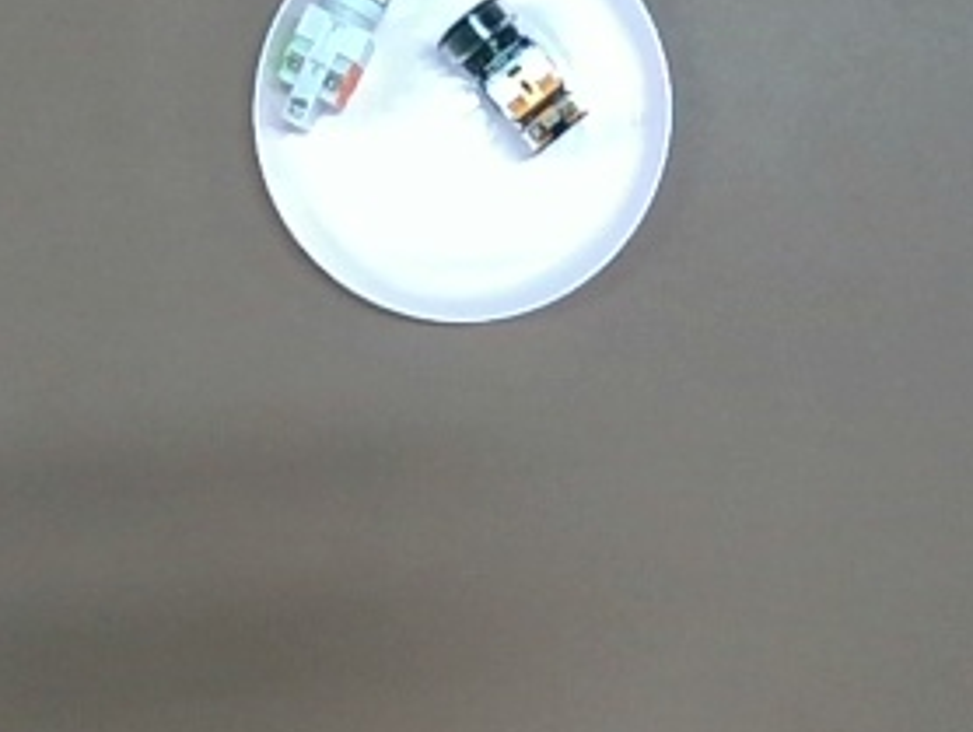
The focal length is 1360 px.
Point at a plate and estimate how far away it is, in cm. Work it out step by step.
Position in the image: (414, 197)
Endpoints: (253, 110), (670, 110)
Span in pixels = 670 − 253 = 417 px
Physical span ≈ 18.5 cm
Distance from the camera = focal length × physical span ÷ span in pixels = 1360 × 18.5 ÷ 417 = 60.3 cm
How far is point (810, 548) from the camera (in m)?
0.634
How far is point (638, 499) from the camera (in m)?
0.633
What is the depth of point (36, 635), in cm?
64.5
